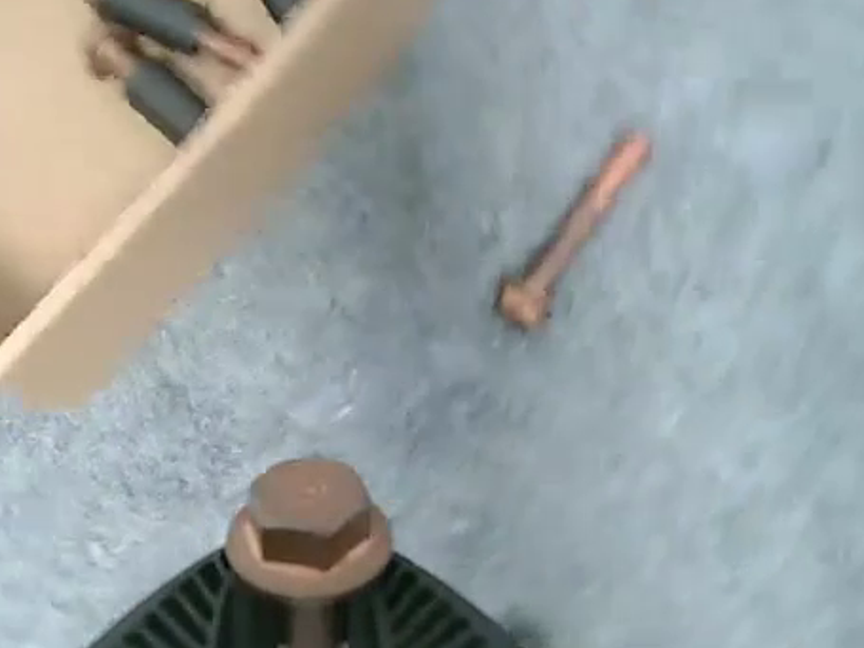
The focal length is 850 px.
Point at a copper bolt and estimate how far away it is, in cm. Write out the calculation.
Position in the image: (523, 303)
Edge pixels: (508, 320), (650, 147)
Size in pixels = √((650 − 508)² + (320 − 147)²) = 224 px
Real size ≈ 7.6 cm
Depth = focal length × real size / size in pixels = 850 × 7.6 / 224 = 28.8 cm
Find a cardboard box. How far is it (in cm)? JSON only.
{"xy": [29, 265], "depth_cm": 30.6}
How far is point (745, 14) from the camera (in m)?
0.289
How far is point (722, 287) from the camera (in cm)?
28.7
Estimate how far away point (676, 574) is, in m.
0.284
